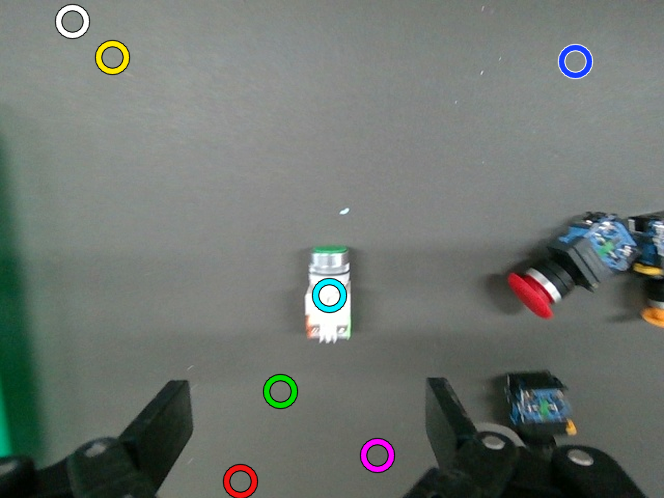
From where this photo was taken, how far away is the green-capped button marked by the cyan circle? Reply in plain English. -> Somewhere near 270 millimeters.
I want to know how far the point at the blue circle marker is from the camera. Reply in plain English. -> Looks like 264 millimeters.
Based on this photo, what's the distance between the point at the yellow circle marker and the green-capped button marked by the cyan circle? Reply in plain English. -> About 222 millimeters.
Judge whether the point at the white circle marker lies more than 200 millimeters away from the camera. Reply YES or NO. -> YES
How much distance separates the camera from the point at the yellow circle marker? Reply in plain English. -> Depth: 276 millimeters.
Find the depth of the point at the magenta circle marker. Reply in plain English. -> Looks like 330 millimeters.
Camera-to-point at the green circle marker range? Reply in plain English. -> Its depth is about 322 millimeters.
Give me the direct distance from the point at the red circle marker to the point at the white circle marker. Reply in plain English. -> The distance is about 373 millimeters.
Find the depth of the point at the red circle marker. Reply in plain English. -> About 341 millimeters.
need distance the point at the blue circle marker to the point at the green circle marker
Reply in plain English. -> roughly 318 millimeters
